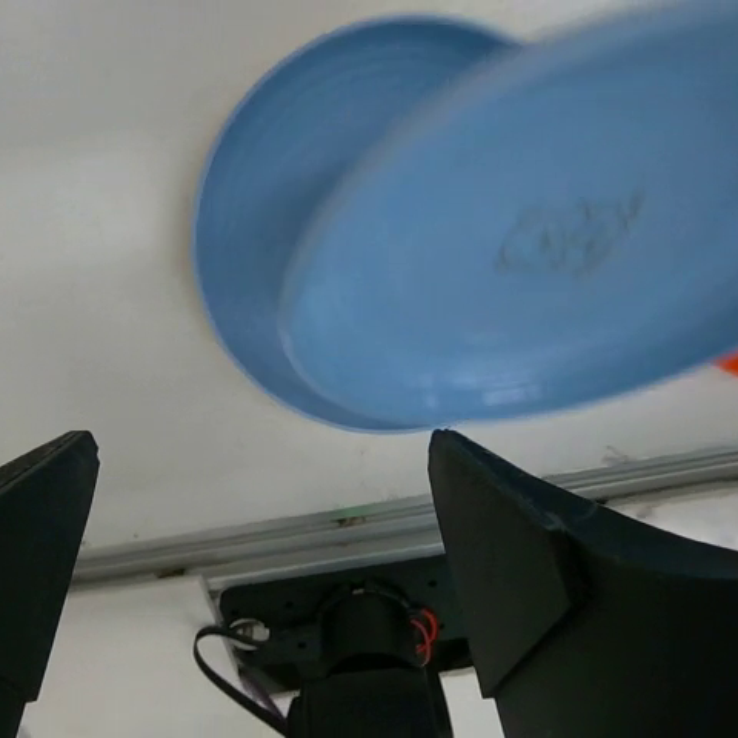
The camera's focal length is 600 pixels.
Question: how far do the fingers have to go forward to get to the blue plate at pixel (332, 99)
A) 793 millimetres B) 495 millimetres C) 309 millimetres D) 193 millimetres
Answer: D

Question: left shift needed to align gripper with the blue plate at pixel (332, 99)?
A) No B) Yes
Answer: A

